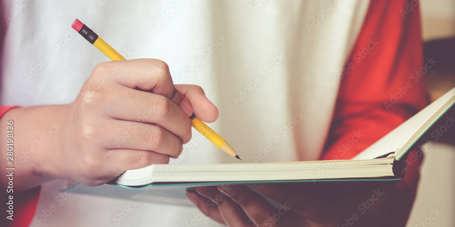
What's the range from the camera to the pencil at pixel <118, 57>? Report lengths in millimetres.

about 241 millimetres

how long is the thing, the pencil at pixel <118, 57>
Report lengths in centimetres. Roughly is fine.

about 16 centimetres

